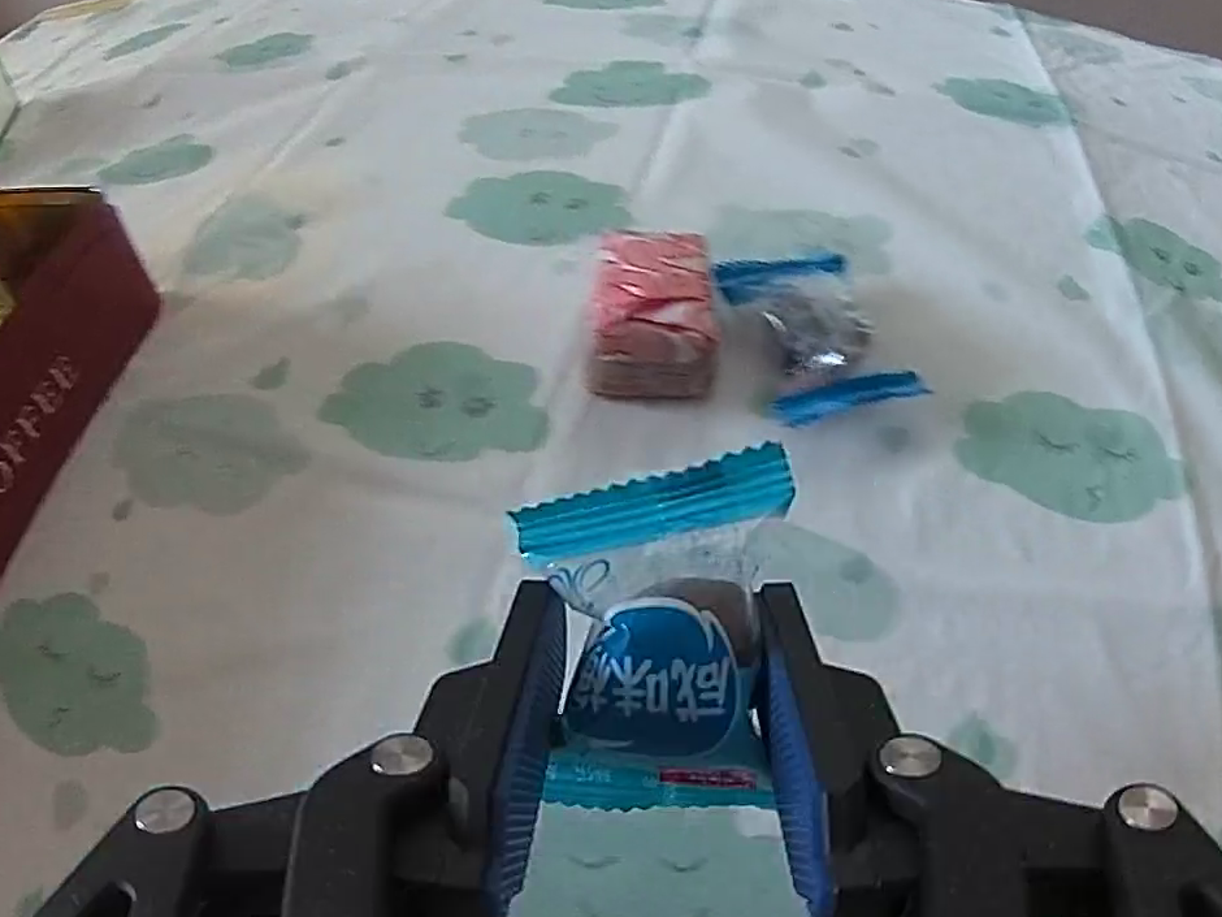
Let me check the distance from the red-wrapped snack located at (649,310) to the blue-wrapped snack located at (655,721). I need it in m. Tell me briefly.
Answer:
approx 0.128 m
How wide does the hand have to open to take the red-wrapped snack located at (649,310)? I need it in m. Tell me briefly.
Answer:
Best guess: 0.033 m.
